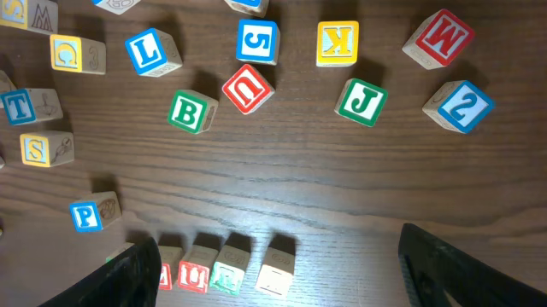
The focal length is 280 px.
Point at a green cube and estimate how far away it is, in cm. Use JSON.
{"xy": [363, 97], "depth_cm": 21.3}
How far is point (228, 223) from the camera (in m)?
0.284
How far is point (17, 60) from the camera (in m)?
0.279
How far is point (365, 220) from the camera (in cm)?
26.3
